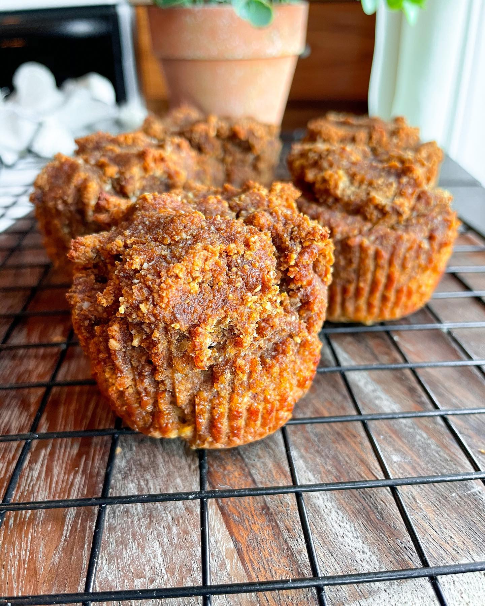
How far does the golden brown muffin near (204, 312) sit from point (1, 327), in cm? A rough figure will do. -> About 10 cm
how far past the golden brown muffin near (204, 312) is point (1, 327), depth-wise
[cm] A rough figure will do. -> About 8 cm
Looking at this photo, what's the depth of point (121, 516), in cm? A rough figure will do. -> About 21 cm
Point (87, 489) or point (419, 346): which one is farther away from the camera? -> Point (419, 346)
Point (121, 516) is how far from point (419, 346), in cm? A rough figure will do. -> About 12 cm
